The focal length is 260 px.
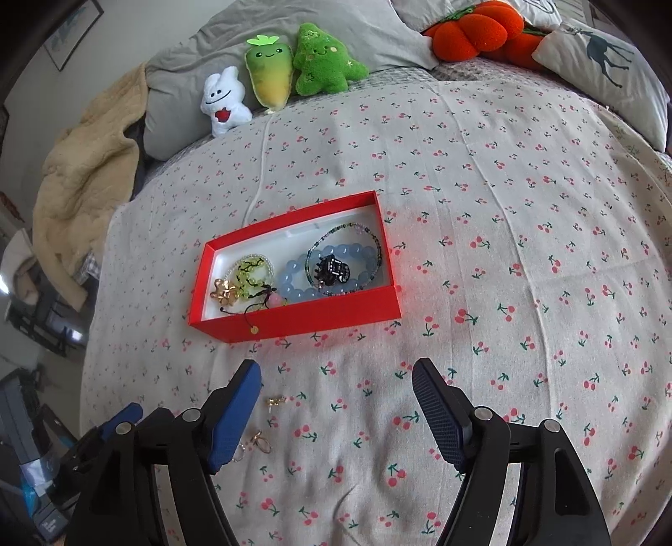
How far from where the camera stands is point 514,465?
11.8 centimetres

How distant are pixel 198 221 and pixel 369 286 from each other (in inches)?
12.58

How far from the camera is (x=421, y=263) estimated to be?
8.59 inches

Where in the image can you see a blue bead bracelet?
(294, 277)

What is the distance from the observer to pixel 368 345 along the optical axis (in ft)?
0.651

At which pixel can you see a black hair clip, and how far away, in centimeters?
(334,269), 19.0 centimeters

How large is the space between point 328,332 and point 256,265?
0.086 meters

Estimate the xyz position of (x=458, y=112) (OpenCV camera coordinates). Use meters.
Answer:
(0.176, -0.266, 0.276)

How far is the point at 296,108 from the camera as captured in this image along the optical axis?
37.3 centimetres

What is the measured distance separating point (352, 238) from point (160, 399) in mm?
275

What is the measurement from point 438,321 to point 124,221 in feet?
2.465

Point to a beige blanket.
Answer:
(84,168)

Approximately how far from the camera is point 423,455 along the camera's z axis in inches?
5.73

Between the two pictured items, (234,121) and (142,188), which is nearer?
(234,121)

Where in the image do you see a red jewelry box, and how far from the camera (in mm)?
(303, 315), 190 mm

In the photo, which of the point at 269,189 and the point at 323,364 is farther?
the point at 269,189

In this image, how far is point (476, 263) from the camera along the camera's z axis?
0.661ft

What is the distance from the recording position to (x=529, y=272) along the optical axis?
17.8 cm

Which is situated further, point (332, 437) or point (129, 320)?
point (129, 320)

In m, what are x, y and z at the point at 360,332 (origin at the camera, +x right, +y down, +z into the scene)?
(0.018, 0.030, 0.208)

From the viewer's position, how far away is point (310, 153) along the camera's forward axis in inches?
12.87
